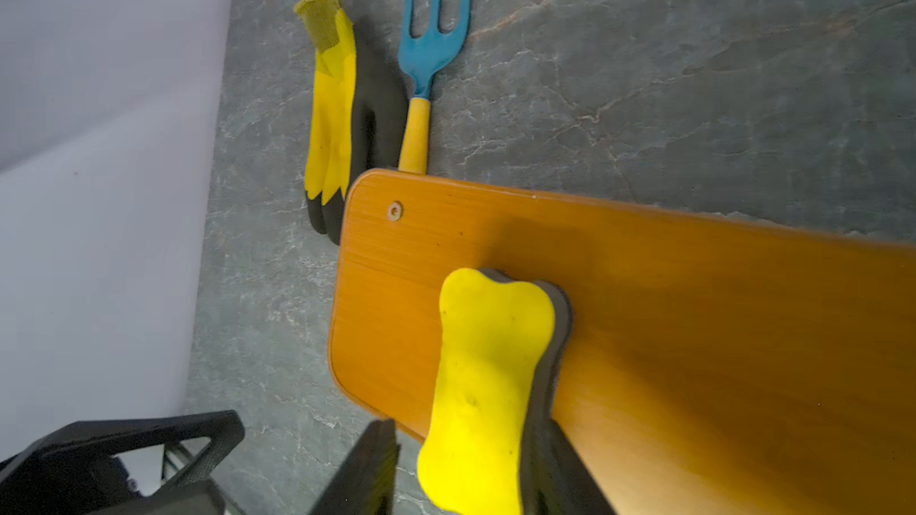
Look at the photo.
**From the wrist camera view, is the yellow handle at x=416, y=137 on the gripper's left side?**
Yes.

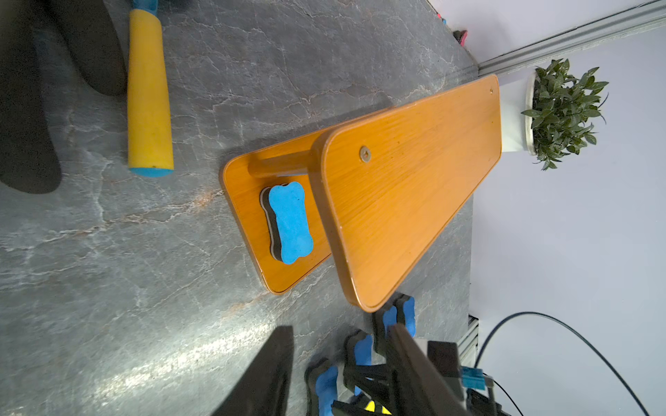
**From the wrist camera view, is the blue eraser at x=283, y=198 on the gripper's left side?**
Yes.

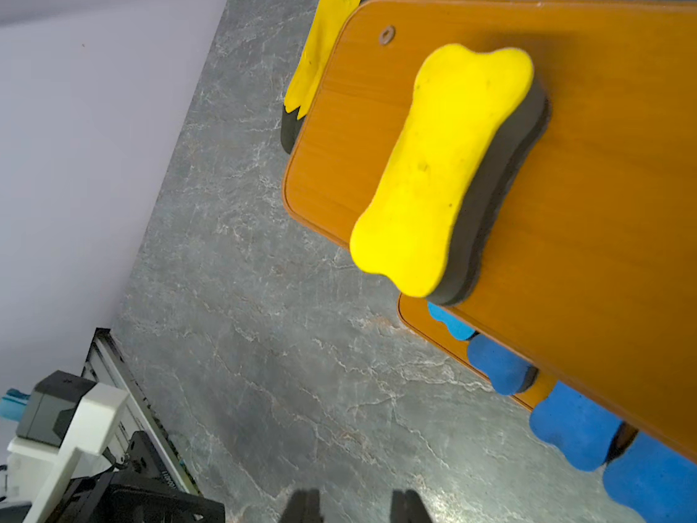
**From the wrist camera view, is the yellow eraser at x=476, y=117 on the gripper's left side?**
No.

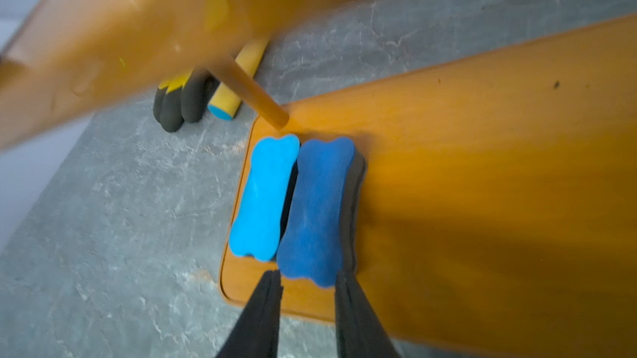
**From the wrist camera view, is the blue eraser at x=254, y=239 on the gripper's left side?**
Yes.

